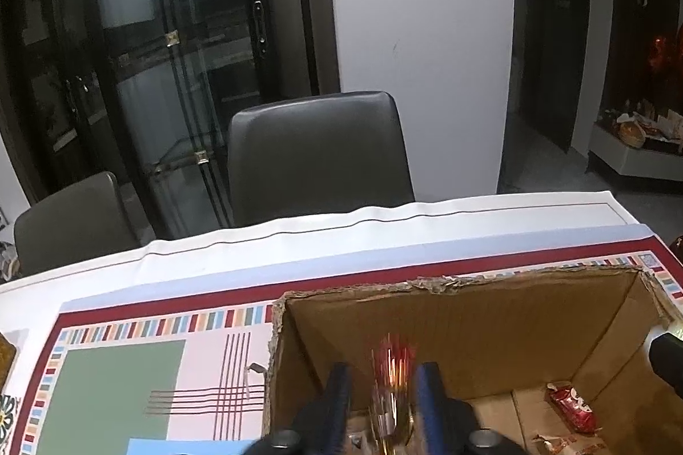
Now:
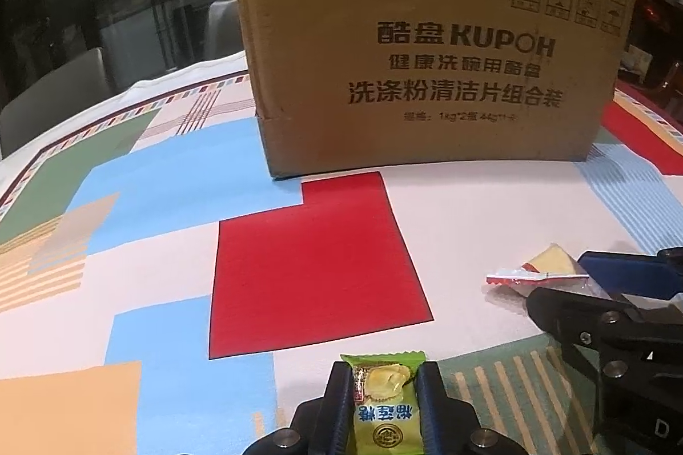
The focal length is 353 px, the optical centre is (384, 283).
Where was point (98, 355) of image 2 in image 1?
out of view
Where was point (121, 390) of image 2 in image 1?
out of view
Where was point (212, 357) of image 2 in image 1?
out of view
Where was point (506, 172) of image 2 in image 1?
out of view
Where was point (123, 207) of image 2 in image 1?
out of view
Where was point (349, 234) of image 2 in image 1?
out of view
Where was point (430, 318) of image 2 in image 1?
out of view
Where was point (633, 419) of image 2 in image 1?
on the gripper
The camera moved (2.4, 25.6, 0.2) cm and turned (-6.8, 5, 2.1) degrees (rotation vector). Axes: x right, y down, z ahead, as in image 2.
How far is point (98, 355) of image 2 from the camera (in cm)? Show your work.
Same point in image 1: out of view, so can't triangulate
Estimated depth: about 13.0 cm
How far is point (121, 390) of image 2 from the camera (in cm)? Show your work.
Same point in image 1: out of view, so can't triangulate
Estimated depth: about 12.1 cm
